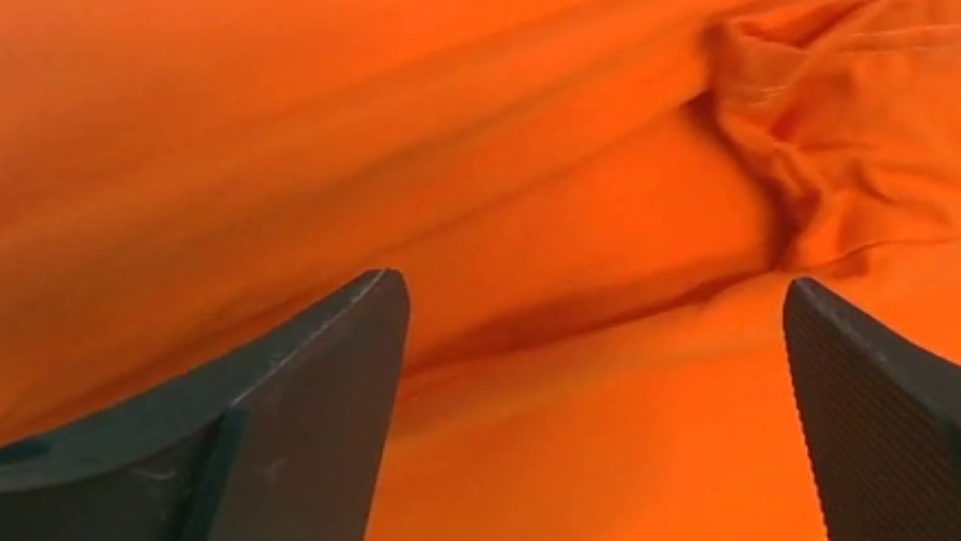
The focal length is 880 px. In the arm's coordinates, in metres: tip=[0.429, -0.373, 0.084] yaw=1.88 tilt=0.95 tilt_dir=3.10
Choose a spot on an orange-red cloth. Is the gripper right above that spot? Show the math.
Orange-red cloth: at (610, 54)
Where the gripper would land: (481, 261)
Offset right in the image ~ 0.027 m
Offset up in the image ~ 0.047 m
Image right, in the arm's axes = (cos(yaw), sin(yaw)) = (cos(1.88), sin(1.88)) = (-0.304, 0.953)
Image up, in the arm's axes = (-sin(yaw), cos(yaw)) = (-0.953, -0.304)
Move = offset right * image right + offset up * image up = 0.027 * (-0.304, 0.953) + 0.047 * (-0.953, -0.304) = (-0.053, 0.011) m
Target = tip + move = (0.429, -0.373) + (-0.053, 0.011) = (0.376, -0.362) m
Length of the move = sqrt((-0.053)**2 + 0.011**2) = 0.054 m
Lined up (within 0.02 m)? 0.054 >= 0.02, so no
